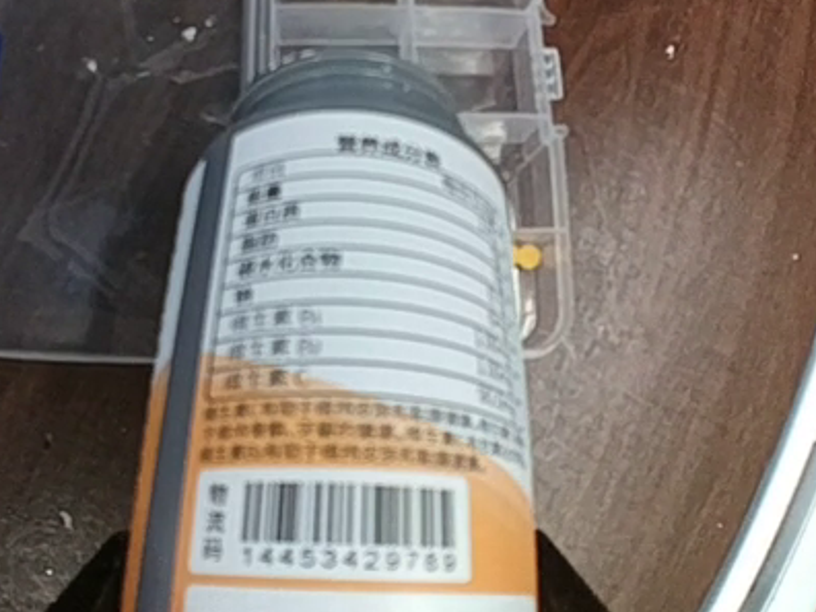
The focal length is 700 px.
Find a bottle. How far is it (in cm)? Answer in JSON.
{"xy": [332, 532], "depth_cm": 6.0}
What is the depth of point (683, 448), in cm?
14.9
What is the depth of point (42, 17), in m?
0.164
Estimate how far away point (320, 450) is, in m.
0.065
